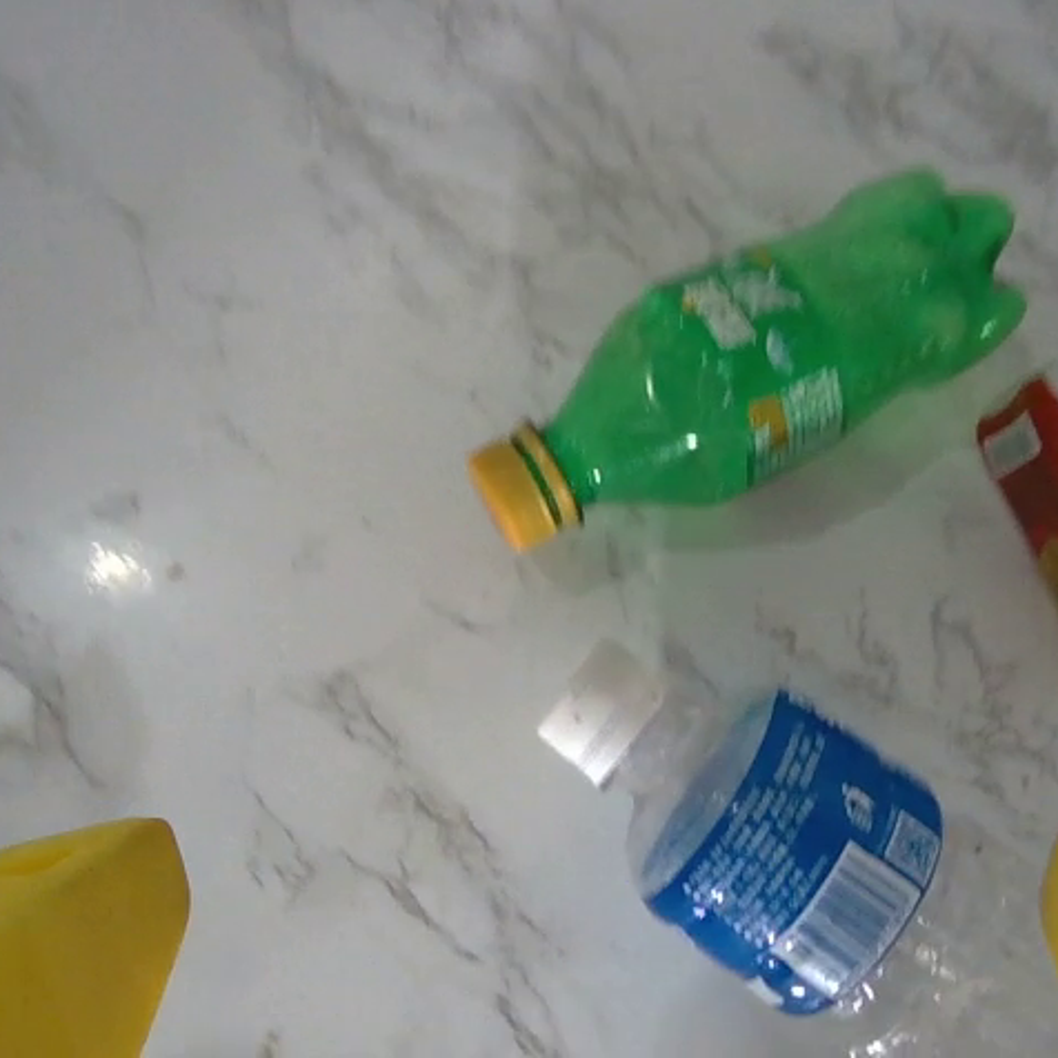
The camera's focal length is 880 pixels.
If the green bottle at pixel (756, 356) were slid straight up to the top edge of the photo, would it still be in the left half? No
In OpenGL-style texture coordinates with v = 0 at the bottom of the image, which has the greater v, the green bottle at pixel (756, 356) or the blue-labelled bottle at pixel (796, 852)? The green bottle
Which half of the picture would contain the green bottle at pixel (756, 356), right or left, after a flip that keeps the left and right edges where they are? Right
